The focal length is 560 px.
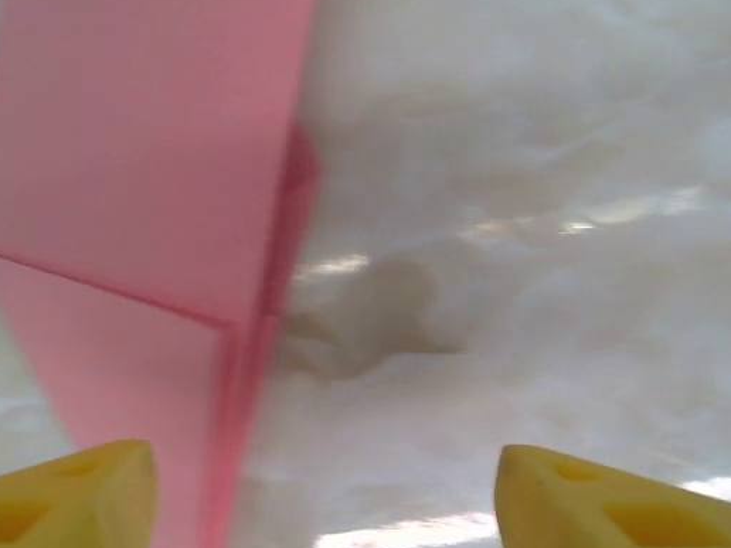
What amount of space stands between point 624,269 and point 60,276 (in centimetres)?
14.3

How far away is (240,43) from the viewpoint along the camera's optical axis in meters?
0.134

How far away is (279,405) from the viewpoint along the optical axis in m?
0.147

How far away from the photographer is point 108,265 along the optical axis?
140mm

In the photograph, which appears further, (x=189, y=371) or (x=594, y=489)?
(x=189, y=371)

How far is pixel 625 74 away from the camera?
135 mm

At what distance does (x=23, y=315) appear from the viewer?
146 millimetres

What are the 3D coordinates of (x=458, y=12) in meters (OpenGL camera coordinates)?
(0.022, 0.063, -0.136)

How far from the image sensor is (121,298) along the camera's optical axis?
0.140 meters

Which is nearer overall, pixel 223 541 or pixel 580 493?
pixel 580 493

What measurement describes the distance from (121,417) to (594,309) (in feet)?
0.411

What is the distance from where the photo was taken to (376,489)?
0.148m

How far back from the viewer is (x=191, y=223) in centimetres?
13.6

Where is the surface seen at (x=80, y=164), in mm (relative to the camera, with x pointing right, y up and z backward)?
(-74, 28, -139)

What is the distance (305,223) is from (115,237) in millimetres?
49

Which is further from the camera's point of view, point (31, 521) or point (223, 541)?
point (223, 541)

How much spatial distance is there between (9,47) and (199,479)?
127 millimetres

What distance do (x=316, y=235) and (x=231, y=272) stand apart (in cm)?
2.3

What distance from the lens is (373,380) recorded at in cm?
14.5

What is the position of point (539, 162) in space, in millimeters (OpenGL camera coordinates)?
(42, 27, -138)

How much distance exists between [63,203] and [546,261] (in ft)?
0.409
